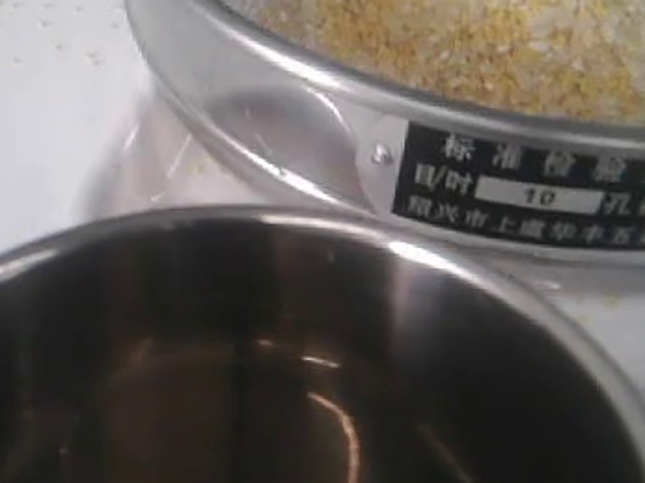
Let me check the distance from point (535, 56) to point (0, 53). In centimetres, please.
13.8 centimetres
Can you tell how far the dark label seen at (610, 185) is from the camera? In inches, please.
6.2 inches
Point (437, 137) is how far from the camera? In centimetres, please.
15.4 centimetres
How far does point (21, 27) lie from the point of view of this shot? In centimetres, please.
25.0 centimetres
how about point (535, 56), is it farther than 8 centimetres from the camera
yes
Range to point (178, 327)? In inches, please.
4.3 inches
